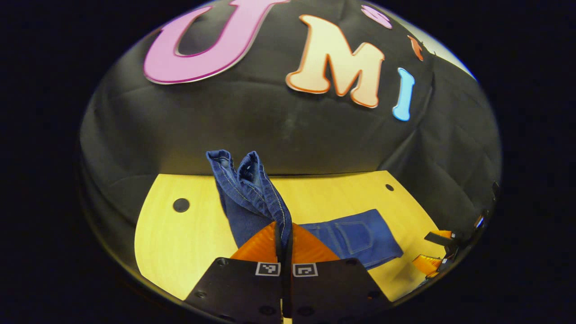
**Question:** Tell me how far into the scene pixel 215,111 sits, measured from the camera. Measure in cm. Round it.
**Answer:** Roughly 27 cm.

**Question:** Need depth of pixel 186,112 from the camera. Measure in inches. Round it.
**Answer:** 10 in.

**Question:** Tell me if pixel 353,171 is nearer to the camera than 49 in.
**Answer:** yes

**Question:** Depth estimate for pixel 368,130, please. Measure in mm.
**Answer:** About 460 mm.

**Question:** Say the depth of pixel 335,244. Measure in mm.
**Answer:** Somewhere near 289 mm.

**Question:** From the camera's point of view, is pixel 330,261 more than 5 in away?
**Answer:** no

